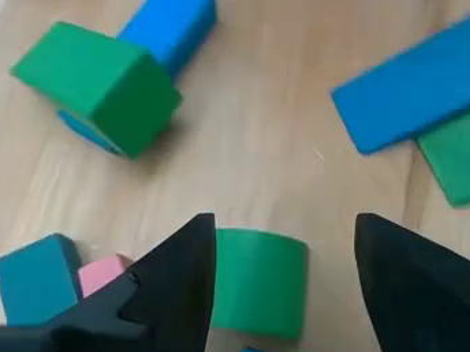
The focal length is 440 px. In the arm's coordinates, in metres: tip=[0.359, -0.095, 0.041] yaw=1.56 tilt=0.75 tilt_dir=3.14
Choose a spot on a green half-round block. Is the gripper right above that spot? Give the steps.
Green half-round block: at (261, 268)
Spot straight below the gripper: (273, 262)
Gap right in the picture: about -0.004 m
Gap up in the picture: about -0.002 m
Picture right, in the arm's axes = (cos(yaw), sin(yaw)) = (cos(1.56), sin(1.56)) = (0.011, 1.000)
Picture up, in the arm's axes = (-sin(yaw), cos(yaw)) = (-1.000, 0.011)
Move = gap right * picture right + gap up * picture up = -0.004 * (0.011, 1.000) + (-0.002) * (-1.000, 0.011) = (0.002, -0.004) m
Goal = tip + move = (0.359, -0.095) + (0.002, -0.004) = (0.361, -0.099) m
Distance to move = sqrt(0.002^2 + (-0.004)^2) = 0.004 m
Lined up (within 0.02 m)? 0.004 < 0.02, so yes
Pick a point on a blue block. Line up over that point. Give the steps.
Blue block: at (447, 75)
Spot straight below the gripper: (273, 262)
Gap right in the picture: about 0.064 m
Gap up in the picture: about 0.065 m
Picture right, in the arm's axes = (cos(yaw), sin(yaw)) = (cos(1.56), sin(1.56)) = (0.011, 1.000)
Picture up, in the arm's axes = (-sin(yaw), cos(yaw)) = (-1.000, 0.011)
Move = gap right * picture right + gap up * picture up = 0.064 * (0.011, 1.000) + 0.065 * (-1.000, 0.011) = (-0.064, 0.065) m
Goal = tip + move = (0.359, -0.095) + (-0.064, 0.065) = (0.295, -0.030) m
Distance to move = sqrt((-0.064)^2 + 0.065^2) = 0.091 m
Lined up before moving (within 0.02 m)? 0.091 >= 0.02, so no
